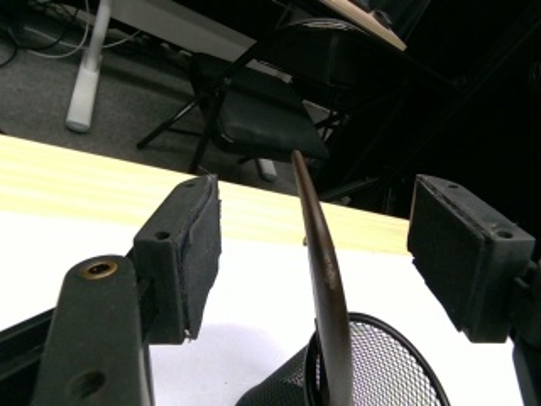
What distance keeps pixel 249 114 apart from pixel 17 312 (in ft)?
2.772

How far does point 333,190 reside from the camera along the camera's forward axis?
1451mm

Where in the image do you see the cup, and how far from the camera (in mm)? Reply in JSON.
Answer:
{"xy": [394, 362], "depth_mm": 207}

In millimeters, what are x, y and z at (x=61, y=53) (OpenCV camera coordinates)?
(-821, -591, 1488)

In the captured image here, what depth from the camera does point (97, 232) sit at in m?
0.273

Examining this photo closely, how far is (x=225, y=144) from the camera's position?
929mm

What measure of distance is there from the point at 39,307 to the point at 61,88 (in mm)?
1377

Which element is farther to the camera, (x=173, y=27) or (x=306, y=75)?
(x=173, y=27)

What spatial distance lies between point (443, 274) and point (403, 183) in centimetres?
136.4

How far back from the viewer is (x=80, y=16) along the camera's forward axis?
160.7 centimetres

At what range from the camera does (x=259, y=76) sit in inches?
47.48

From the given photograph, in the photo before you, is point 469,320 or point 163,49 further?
point 163,49

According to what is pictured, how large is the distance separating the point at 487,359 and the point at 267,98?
2.979 ft

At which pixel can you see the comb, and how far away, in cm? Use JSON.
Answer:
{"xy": [320, 246], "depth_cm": 8.4}

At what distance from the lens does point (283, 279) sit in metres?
0.332

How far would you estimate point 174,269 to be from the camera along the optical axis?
76 millimetres

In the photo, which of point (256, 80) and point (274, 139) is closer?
point (274, 139)

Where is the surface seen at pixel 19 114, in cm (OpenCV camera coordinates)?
(-78.3, -27.8, 118.8)

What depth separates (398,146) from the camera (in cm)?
136.8
